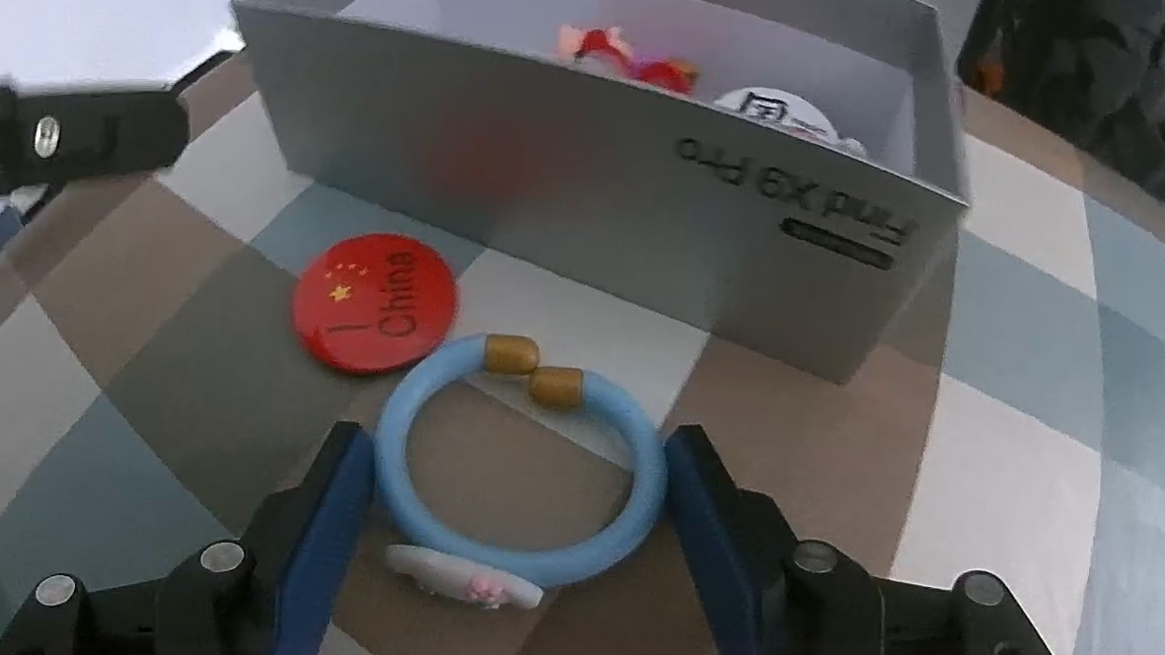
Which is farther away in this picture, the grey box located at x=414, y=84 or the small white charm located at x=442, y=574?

The grey box

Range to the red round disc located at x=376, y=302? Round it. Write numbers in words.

Fifteen centimetres

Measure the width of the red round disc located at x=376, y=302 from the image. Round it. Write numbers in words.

Four centimetres

